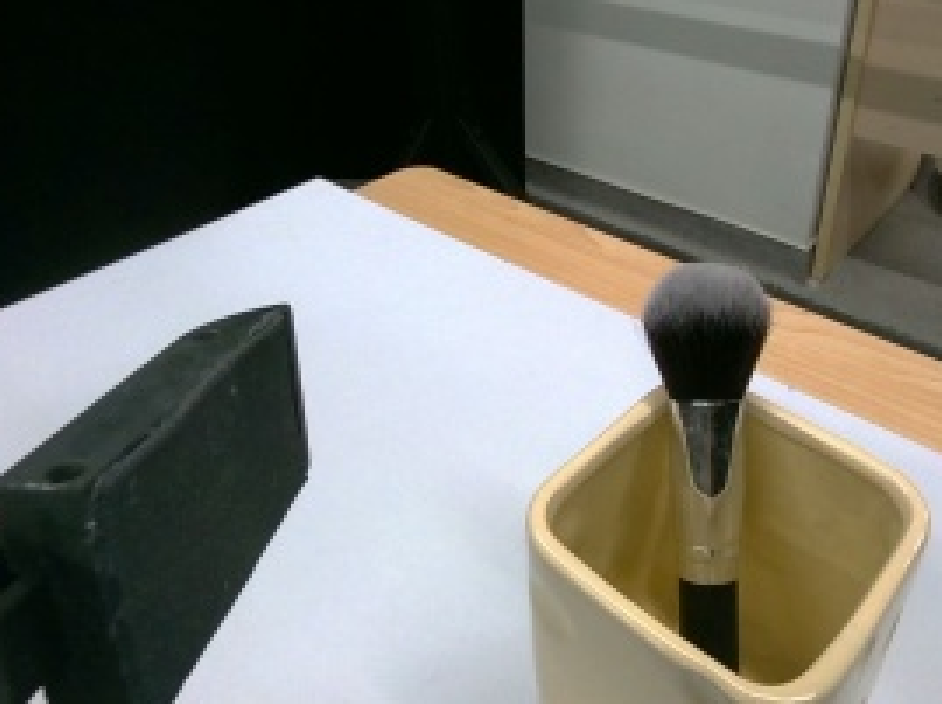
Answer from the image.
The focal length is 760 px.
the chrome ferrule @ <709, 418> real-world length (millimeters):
50
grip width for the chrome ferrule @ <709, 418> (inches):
0.7
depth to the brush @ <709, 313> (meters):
0.202
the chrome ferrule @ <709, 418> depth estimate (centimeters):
20.4
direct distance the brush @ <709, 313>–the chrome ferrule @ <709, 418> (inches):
1.1
